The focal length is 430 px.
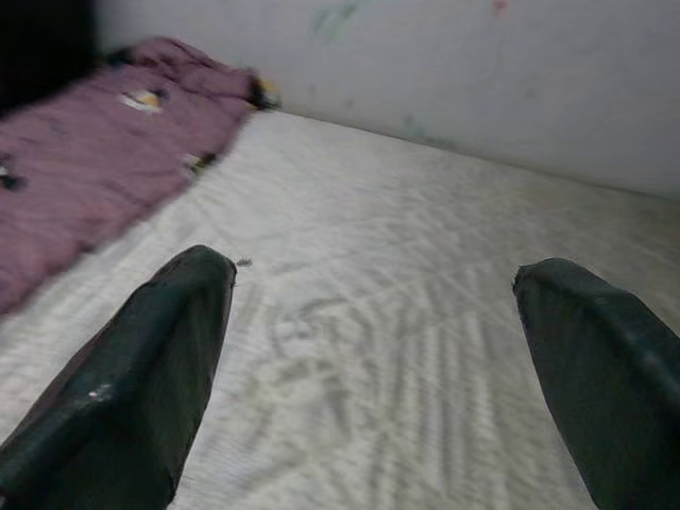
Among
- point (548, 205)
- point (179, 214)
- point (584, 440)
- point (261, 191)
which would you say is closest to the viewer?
point (584, 440)

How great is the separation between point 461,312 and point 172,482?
614 millimetres

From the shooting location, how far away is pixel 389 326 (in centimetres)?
59.4

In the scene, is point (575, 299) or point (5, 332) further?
point (5, 332)

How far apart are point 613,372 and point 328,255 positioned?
0.645 metres

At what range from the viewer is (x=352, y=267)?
0.695 metres

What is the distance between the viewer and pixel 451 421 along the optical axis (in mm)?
482

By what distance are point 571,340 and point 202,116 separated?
1.071 meters

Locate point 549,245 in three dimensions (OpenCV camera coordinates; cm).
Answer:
(42.6, -1.1, 88.2)

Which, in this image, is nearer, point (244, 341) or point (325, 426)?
point (325, 426)

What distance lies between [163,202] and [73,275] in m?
0.224

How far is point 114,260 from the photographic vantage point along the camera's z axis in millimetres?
605

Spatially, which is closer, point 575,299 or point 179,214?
point 575,299

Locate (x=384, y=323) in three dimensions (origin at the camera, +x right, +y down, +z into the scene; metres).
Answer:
(0.059, 0.100, 0.598)

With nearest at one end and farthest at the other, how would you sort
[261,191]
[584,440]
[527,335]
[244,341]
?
1. [584,440]
2. [527,335]
3. [244,341]
4. [261,191]

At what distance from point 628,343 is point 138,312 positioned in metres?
0.075

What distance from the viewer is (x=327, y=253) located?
2.342 ft

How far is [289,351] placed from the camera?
1.727ft

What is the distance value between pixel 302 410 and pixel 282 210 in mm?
427

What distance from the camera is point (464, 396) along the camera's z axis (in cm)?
51.5

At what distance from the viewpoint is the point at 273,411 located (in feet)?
1.489

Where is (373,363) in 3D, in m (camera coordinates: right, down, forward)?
(0.039, 0.139, 0.532)

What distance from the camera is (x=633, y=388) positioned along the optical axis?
2.45 inches
